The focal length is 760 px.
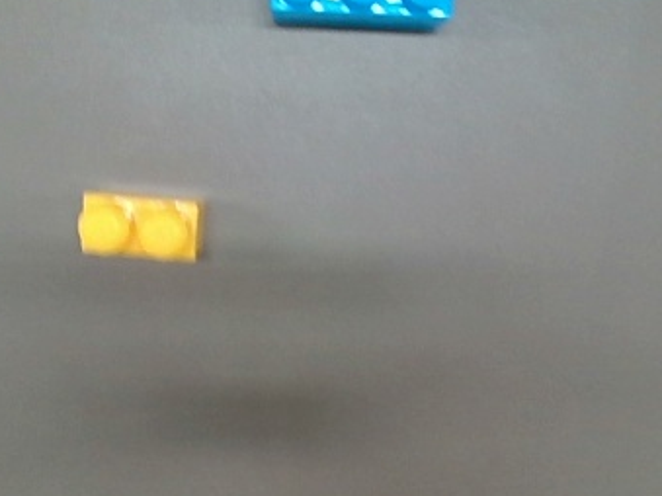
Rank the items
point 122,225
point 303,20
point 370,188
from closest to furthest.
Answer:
point 122,225 < point 303,20 < point 370,188

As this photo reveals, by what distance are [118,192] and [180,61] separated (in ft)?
0.274

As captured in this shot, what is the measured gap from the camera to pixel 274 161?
446 mm

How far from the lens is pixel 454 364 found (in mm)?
471

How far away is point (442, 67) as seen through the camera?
0.445 metres

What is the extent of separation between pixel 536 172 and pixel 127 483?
1.039 ft

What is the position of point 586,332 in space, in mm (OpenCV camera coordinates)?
(158, 53, 474)

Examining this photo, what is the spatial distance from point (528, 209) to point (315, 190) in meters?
0.128

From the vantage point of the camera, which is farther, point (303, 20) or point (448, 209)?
point (448, 209)

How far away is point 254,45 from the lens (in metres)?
0.436

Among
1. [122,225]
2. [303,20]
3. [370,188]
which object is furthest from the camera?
[370,188]

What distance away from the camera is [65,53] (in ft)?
1.406

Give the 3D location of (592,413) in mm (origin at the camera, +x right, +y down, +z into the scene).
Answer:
(165, 105, 482)

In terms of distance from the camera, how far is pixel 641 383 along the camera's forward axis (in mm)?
481

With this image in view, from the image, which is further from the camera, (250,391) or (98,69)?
(250,391)

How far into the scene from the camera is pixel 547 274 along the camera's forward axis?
1.532 feet

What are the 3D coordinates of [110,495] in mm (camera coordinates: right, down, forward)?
(-141, 158, 468)

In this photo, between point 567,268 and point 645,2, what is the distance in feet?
0.517

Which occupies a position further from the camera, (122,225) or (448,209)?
(448,209)

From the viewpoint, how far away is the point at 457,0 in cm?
44.0

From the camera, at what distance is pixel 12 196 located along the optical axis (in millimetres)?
437

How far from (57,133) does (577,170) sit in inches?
12.03

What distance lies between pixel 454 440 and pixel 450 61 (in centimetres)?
23.1
